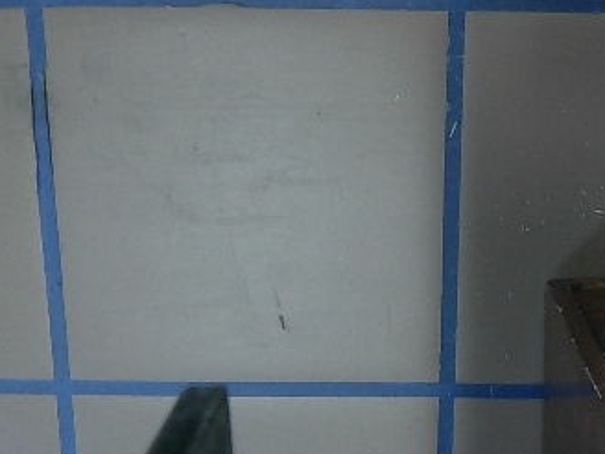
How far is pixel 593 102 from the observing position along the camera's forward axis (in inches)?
18.73

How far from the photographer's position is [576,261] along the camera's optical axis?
501 mm

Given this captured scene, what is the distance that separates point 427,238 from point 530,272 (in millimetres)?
65

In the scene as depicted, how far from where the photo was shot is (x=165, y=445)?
0.420 ft

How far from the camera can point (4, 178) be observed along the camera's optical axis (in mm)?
530

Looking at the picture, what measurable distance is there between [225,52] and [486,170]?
163mm

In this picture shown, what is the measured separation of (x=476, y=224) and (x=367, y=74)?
0.109 meters

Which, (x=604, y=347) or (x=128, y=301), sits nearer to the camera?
(x=604, y=347)

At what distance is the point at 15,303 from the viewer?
0.550 m

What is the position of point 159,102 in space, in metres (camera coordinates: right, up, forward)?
(-0.081, 0.072, 0.507)

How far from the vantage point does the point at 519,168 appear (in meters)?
0.491

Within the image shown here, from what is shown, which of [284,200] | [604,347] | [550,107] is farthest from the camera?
[284,200]

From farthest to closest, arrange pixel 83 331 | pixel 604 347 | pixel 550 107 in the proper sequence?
pixel 83 331 → pixel 550 107 → pixel 604 347

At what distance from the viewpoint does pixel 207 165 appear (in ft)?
1.684

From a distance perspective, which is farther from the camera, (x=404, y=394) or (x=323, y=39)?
(x=404, y=394)

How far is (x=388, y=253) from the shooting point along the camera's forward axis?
514 millimetres

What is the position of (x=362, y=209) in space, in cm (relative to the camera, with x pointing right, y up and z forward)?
(3.5, 1.0, 50.9)

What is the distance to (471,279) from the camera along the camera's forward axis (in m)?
0.511

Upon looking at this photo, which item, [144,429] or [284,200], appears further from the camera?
[144,429]

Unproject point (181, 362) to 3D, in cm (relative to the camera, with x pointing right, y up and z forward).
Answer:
(-7.2, -8.2, 54.7)

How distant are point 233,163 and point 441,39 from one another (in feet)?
0.460

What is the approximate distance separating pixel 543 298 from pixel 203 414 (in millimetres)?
405

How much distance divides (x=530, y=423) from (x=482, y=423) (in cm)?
3.0
